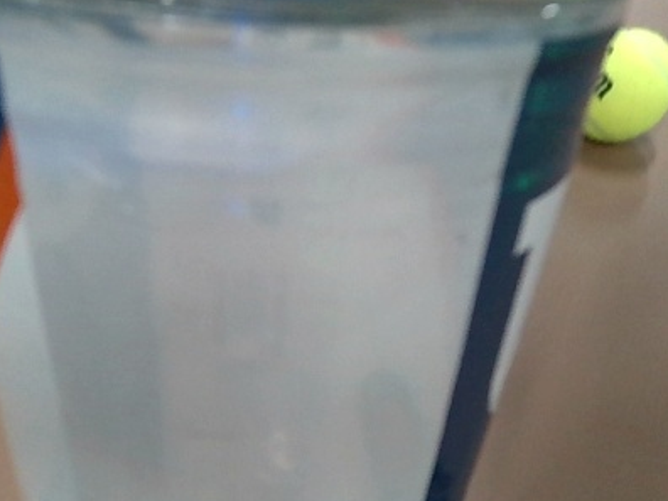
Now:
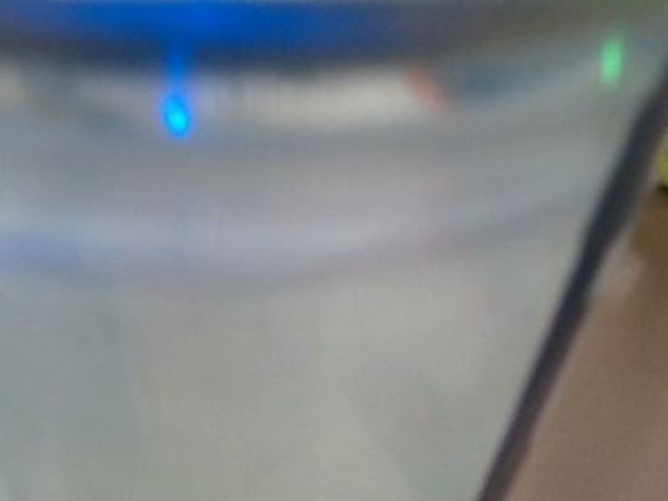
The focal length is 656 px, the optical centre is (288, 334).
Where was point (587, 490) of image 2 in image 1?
[535, 449]
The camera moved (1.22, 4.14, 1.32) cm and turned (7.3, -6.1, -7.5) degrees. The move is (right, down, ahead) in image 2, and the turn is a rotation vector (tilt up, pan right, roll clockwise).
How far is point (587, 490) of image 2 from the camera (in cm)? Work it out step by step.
Match in image 1: (535, 449)
Lens distortion: small
Corrected for the turn = (535, 449) rotated by (-7.3, 6.1, 7.5) degrees = (604, 584)
Shift in y = 584 - 490 = 94 px
Pixels from centre = 584 - 334 = 250 px
Depth = (focal length × move down - pixels from centre × move ahead) / shift = (656 × 4.14 - 250 × 1.32) / 94 = (2715.84 - 330) / 94 = 2385.84 / 94 = 25.4 cm
